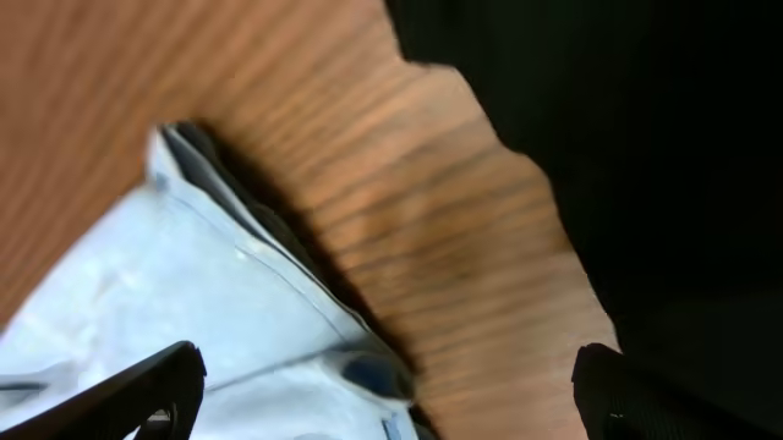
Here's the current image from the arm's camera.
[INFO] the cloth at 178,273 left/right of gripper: Left.
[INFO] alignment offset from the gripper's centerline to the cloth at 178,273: Left: 92mm, down: 22mm.
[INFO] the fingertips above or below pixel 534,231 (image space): Below.
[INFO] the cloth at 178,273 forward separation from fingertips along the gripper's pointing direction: 75mm.
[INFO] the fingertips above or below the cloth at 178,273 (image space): Below.
